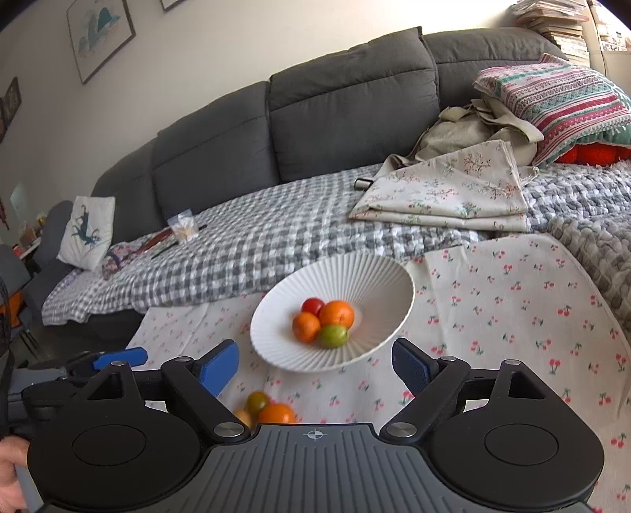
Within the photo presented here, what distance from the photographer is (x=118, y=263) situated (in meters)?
0.899

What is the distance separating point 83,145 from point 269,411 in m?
2.000

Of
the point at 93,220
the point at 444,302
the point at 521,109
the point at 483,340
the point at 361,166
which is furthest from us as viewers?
the point at 93,220

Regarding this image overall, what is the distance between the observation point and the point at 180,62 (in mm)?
1030

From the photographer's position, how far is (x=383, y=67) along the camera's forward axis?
2.426 ft

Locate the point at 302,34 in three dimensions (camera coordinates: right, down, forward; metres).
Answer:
(-0.057, -0.959, 0.902)

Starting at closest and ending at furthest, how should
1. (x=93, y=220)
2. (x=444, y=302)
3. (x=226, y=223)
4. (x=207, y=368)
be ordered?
(x=207, y=368), (x=444, y=302), (x=226, y=223), (x=93, y=220)

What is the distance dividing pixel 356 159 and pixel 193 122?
71.8 centimetres

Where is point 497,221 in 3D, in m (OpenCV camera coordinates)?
(0.275, -0.079, 0.384)

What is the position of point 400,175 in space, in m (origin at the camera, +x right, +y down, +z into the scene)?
(0.182, -0.213, 0.600)

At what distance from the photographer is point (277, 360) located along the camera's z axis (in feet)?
1.038

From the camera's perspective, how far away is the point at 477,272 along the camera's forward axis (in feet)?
1.172

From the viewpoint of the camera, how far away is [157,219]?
116.6cm

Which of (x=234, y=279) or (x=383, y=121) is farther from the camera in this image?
(x=383, y=121)

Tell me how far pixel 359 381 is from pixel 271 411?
0.097 meters

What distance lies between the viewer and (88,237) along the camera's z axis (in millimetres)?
1110

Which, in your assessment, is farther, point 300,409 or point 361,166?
point 361,166

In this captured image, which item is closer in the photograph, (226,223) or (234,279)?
(234,279)

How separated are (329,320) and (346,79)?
81.0 centimetres

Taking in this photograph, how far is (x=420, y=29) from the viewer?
723 millimetres

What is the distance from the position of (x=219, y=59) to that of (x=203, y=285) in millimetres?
1091

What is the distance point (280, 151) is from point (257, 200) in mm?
215

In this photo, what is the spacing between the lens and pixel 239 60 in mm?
997
